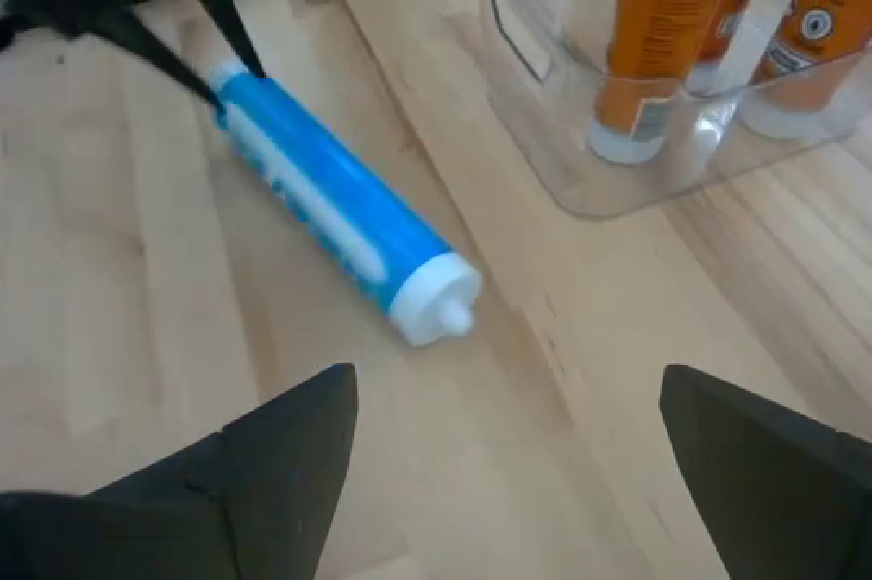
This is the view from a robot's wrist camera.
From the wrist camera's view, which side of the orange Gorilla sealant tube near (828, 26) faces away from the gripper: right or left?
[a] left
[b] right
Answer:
b
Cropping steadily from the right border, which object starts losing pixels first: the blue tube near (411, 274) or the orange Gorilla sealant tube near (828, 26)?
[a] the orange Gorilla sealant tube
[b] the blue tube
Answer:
a
